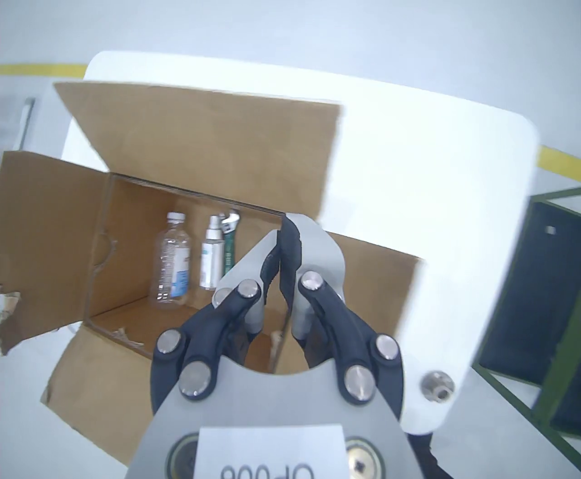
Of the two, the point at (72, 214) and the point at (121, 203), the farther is the point at (121, 203).
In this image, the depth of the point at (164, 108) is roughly 19.0 cm.
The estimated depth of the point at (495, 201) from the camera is 36.3 cm.
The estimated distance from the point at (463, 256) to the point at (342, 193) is 24.4 cm.
